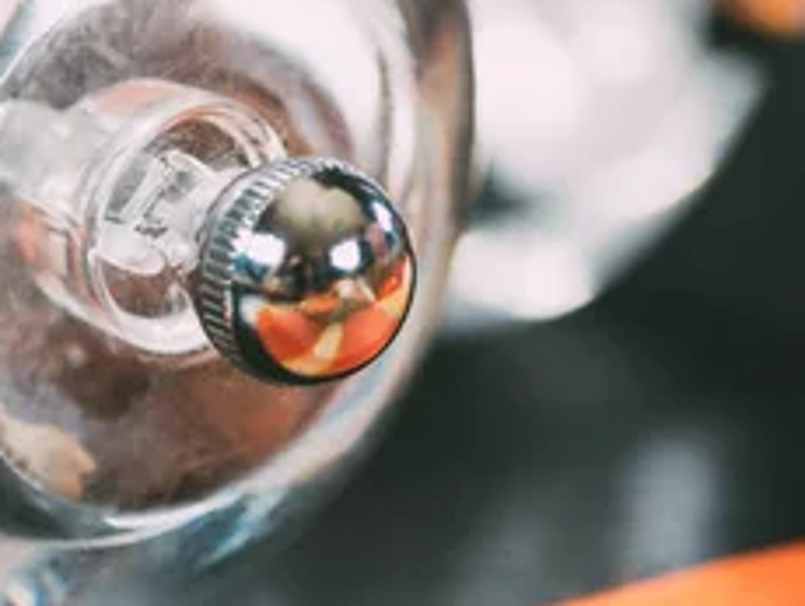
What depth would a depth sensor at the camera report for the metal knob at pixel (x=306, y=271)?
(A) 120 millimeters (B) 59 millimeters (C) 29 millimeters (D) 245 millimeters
(D) 245 millimeters
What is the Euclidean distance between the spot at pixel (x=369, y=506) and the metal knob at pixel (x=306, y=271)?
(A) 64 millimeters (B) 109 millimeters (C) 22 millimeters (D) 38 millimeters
(A) 64 millimeters
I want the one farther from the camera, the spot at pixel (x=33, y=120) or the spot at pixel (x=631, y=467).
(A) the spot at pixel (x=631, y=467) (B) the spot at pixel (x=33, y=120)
(A) the spot at pixel (x=631, y=467)
